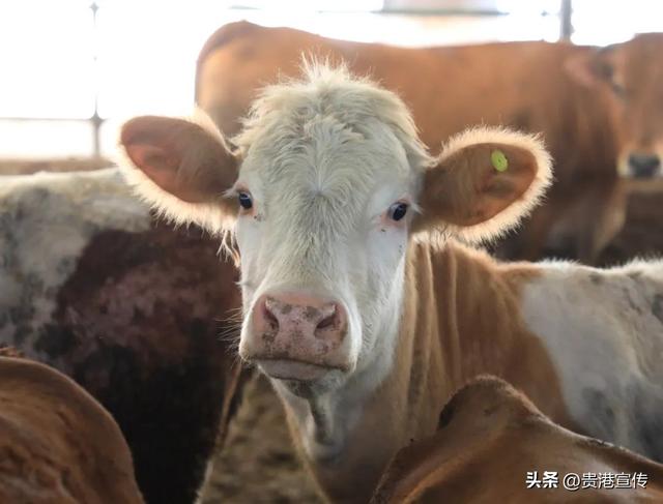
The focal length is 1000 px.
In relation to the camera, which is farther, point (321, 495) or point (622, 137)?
point (622, 137)

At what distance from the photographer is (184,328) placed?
2.49m

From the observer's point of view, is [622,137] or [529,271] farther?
[622,137]

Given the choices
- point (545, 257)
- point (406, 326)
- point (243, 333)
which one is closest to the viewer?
point (243, 333)

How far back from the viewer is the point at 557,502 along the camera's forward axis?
3.62 ft

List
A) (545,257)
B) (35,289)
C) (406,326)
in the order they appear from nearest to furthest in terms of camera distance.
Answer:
(406,326) → (35,289) → (545,257)

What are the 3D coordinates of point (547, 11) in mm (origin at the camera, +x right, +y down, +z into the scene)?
(1107, -1232, 5113)

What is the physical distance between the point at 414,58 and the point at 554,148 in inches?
29.8

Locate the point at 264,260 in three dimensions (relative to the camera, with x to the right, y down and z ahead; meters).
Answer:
(-0.12, 0.01, 1.73)

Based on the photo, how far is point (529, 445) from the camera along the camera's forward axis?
1.28m

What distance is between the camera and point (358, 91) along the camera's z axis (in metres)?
1.96

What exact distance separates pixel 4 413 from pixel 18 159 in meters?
3.33

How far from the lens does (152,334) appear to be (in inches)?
96.8

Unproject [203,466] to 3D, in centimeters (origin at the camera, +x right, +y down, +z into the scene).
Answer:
(-32, 54, 253)

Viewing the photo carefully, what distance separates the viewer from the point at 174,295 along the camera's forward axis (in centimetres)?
249

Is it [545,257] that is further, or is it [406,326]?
[545,257]

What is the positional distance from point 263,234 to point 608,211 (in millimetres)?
2888

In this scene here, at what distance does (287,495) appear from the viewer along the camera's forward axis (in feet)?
9.79

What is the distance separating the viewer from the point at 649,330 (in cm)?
223

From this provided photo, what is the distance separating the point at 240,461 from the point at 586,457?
212 cm

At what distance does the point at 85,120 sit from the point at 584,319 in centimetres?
341

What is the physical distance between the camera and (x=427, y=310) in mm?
2082

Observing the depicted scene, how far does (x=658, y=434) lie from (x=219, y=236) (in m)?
1.16
